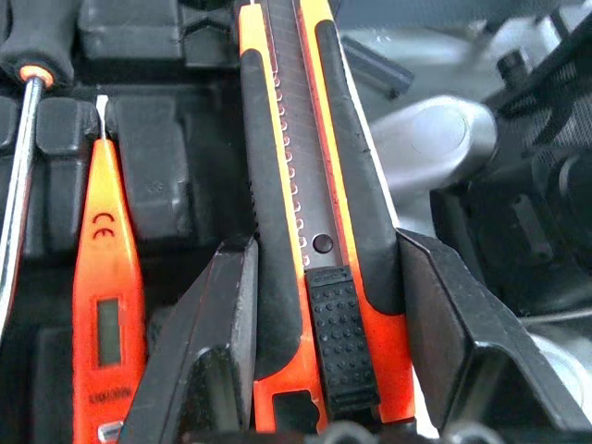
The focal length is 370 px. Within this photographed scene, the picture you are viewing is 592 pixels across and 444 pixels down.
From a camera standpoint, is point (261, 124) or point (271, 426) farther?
point (261, 124)

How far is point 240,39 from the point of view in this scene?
0.12 meters

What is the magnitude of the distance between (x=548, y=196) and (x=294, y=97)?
279 millimetres

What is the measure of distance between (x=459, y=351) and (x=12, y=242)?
107mm

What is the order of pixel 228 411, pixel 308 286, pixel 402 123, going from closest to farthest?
pixel 228 411 < pixel 308 286 < pixel 402 123

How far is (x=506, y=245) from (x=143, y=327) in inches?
13.04

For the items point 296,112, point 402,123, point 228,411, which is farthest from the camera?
point 402,123

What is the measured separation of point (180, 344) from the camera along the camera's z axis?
6.2 centimetres

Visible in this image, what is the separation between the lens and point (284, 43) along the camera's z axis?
0.12 metres

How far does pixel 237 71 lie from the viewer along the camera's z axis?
13.8 centimetres

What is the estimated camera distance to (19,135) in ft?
0.34

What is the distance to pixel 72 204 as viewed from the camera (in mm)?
104

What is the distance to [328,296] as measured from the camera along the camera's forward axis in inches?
3.52

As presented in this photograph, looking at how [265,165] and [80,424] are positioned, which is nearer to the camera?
[80,424]

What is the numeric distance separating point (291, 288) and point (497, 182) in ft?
1.03

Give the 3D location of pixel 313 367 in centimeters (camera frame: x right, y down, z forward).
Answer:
(0.4, 3.3, 8.4)

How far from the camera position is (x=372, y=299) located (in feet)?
0.29

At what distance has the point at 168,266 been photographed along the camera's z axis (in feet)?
0.36

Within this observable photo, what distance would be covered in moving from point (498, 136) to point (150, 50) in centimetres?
31.1

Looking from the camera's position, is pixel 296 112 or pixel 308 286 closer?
pixel 308 286

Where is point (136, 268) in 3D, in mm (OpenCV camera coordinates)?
(-43, 12, 97)

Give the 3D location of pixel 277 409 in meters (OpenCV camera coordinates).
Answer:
(-0.004, 0.041, 0.080)
